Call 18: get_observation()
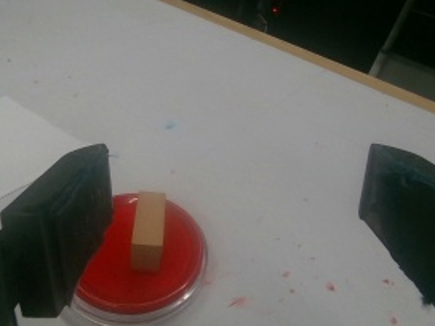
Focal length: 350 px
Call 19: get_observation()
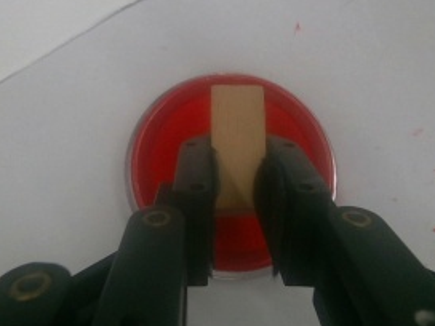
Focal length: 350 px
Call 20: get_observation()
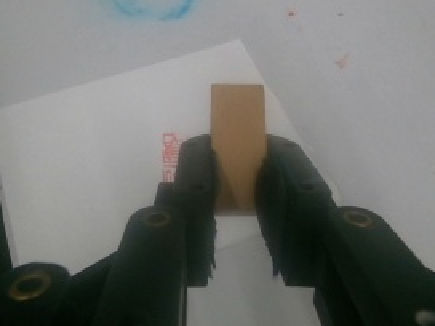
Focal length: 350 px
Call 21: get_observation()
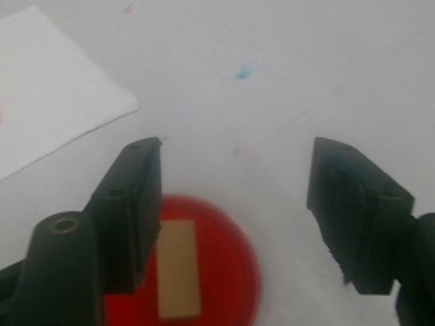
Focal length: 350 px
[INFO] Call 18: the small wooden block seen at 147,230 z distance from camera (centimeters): 17.0
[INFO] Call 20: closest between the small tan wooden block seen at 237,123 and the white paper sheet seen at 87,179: small tan wooden block
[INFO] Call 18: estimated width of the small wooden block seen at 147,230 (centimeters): 1.5
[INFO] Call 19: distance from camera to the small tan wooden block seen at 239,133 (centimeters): 9.6
